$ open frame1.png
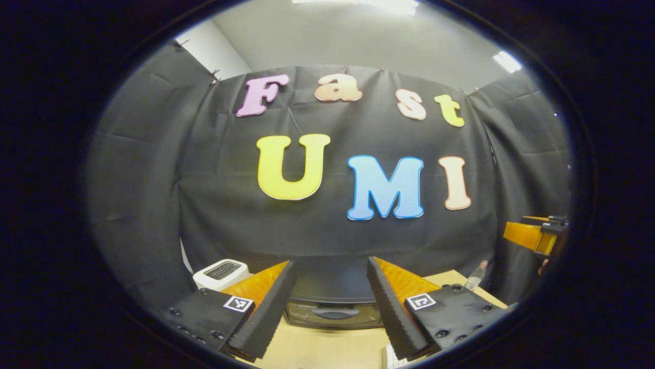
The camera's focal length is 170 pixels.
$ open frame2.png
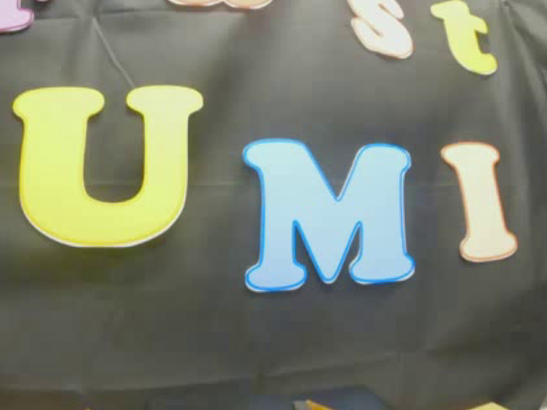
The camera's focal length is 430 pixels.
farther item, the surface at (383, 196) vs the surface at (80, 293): The surface at (383, 196).
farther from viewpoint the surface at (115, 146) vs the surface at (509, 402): The surface at (509, 402).
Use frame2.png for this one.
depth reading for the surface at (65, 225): 64.5 centimeters.
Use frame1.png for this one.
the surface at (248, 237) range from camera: 50.5 centimeters.
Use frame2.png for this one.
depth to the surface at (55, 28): 68.2 centimeters.
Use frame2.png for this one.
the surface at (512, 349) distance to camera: 88.6 centimeters.
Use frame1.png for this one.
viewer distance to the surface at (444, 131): 50.5 centimeters.
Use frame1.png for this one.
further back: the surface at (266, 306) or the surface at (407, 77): The surface at (407, 77).
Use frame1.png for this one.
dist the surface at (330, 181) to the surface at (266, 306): 46.0 centimeters.
